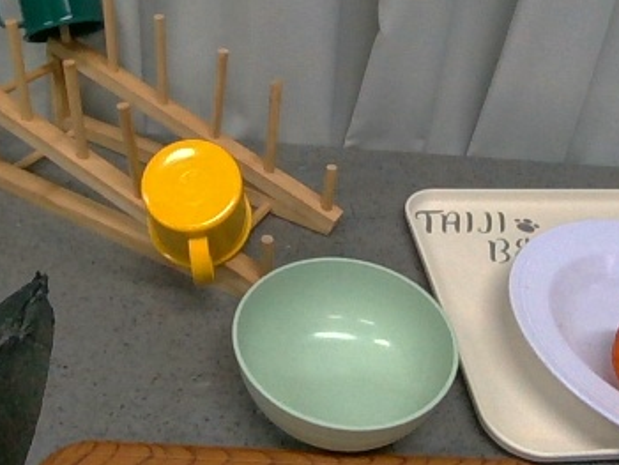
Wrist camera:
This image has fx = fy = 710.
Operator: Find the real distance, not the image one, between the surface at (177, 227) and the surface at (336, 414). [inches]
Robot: Approximately 6 inches.
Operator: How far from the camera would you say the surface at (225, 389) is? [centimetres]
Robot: I'd estimate 46 centimetres.
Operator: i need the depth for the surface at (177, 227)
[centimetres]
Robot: Maybe 45 centimetres.
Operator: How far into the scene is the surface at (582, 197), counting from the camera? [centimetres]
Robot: Roughly 68 centimetres.
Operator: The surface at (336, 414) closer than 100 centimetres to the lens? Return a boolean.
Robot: True
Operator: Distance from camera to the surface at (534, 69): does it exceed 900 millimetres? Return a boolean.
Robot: False
